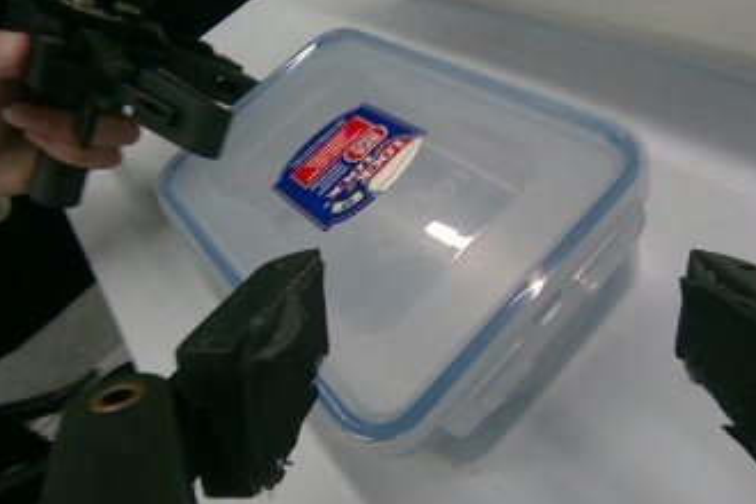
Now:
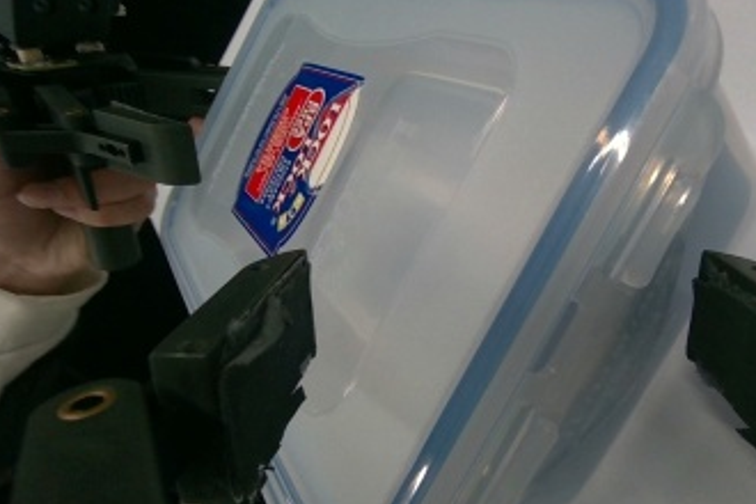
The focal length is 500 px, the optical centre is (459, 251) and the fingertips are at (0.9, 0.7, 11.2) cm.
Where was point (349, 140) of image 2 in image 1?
[408, 169]
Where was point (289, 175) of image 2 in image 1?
[347, 177]
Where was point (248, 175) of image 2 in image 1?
[295, 166]
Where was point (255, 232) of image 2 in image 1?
[303, 209]
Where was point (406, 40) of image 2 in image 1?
[459, 116]
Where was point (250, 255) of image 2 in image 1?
[296, 225]
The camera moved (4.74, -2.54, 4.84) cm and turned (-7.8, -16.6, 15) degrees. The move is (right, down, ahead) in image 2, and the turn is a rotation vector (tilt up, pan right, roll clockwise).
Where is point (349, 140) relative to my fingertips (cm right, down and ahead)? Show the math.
Same point in image 1: (408, 169)
Lens distortion: small
Corrected for the turn = (408, 169) rotated by (7.8, 16.6, -15) degrees = (524, 94)
Disparity in x = 524 − 349 = 175 px
Pixels from centre = 524 − 459 = 65 px
Depth = (focal length × move right − pixels from centre × move ahead) / disparity = (500 × 4.74 − 65 × 4.84) / 175 = (2370 − 314.6) / 175 = 2055.4 / 175 = 11.7 cm
Right of the camera = (x − centre x) × depth / focal length = (349 − 459) × 11.7 / 500 = -2.6 cm
Down from the camera = (y − centre y) × depth / focal length = (140 − 251) × 11.7 / 500 = -2.6 cm
From the fingertips = (right, down, depth) − fingertips = (-2.6, -2.6, 11.7) − (0.9, 0.7, 11.2) = (-3.5, -3.3, 0.5) cm
Between the fingers? no
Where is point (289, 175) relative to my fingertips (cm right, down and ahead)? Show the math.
Same point in image 1: (347, 177)
Lens distortion: small
Corrected for the turn = (347, 177) rotated by (7.8, 16.6, -15) degrees = (467, 122)
Disparity in x = 467 − 289 = 178 px
Pixels from centre = 467 − 459 = 8 px
Depth = (focal length × move right − pixels from centre × move ahead) / disparity = (500 × 4.74 − 8 × 4.84) / 178 = (2370 − 38.72) / 178 = 2331.28 / 178 = 13.1 cm
Right of the camera = (x − centre x) × depth / focal length = (289 − 459) × 13.1 / 500 = -4.5 cm
Down from the camera = (y − centre y) × depth / focal length = (175 − 251) × 13.1 / 500 = -2.0 cm
From the fingertips = (right, down, depth) − fingertips = (-4.5, -2.0, 13.1) − (0.9, 0.7, 11.2) = (-5.4, -2.7, 1.9) cm
Between the fingers? no
